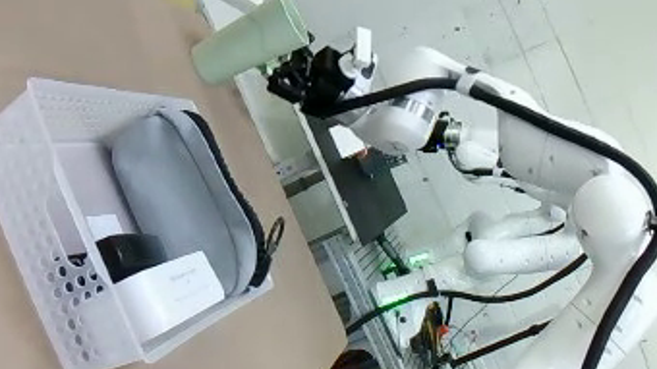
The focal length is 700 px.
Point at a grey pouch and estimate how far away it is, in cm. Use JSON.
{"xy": [184, 198], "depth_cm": 64.1}
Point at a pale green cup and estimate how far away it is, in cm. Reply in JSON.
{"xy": [269, 29], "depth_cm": 95.4}
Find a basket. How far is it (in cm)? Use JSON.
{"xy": [43, 155], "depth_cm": 44.0}
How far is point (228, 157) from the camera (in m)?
0.960
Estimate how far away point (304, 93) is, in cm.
111.7
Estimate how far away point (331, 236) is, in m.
2.261
